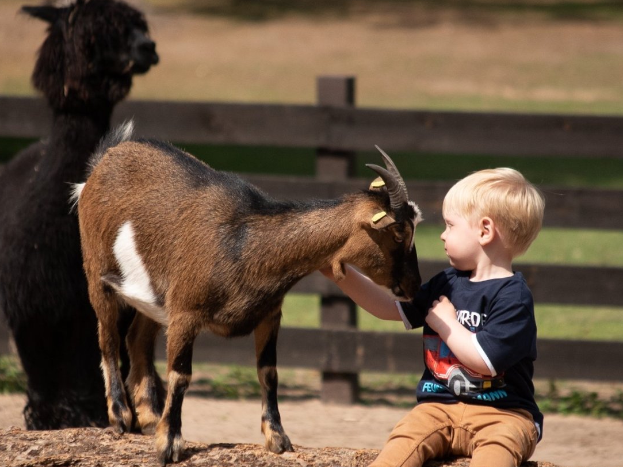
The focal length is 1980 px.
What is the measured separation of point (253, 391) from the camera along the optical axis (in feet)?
44.3

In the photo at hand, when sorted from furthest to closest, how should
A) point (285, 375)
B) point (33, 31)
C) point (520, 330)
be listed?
1. point (33, 31)
2. point (285, 375)
3. point (520, 330)

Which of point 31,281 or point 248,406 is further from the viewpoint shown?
point 248,406

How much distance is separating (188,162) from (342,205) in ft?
2.95

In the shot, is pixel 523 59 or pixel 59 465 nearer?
pixel 59 465

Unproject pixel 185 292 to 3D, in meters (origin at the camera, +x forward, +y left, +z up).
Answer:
(6.46, 0.41, -0.19)

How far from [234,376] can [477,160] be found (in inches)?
728

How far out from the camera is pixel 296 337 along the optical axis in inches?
500

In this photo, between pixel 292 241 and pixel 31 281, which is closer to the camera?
pixel 292 241

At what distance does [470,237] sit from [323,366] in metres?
6.21

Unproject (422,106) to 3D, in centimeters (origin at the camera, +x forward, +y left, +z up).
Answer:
(3819, -214, 244)

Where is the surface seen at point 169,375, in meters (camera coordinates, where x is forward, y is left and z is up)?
(6.40, 0.46, -0.46)

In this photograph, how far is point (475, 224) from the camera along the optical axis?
6602 mm

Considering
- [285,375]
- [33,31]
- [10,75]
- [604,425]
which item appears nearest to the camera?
[604,425]

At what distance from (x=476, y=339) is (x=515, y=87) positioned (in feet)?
120

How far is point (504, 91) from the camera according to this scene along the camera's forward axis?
136 ft

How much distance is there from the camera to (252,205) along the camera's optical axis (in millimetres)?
6686

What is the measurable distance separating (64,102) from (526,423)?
3.33m

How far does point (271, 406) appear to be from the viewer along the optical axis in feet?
22.3

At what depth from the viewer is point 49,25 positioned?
9458 millimetres

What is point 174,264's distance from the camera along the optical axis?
659 centimetres

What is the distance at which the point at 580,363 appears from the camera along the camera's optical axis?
1233 centimetres

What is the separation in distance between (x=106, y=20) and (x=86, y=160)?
2.09ft
